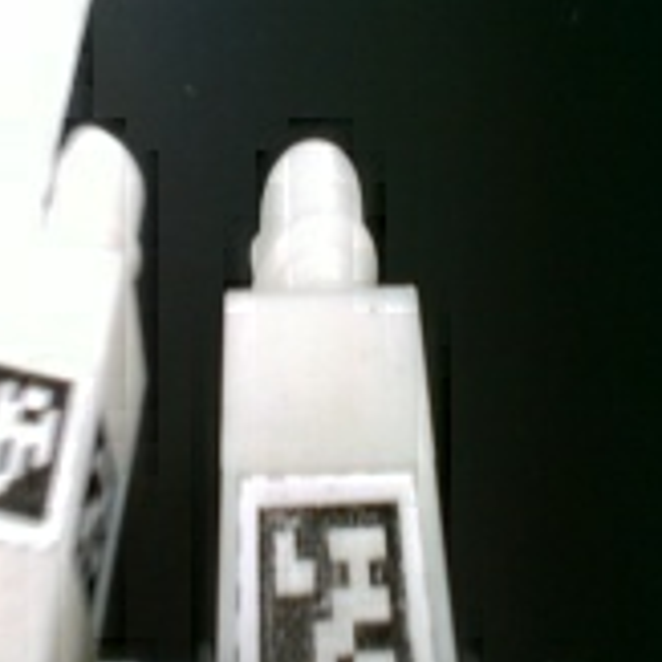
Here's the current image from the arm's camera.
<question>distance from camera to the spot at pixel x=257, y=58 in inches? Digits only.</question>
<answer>8.4</answer>
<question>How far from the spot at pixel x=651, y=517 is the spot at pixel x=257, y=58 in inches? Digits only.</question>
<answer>5.5</answer>
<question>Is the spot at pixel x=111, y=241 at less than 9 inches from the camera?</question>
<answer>Yes.</answer>
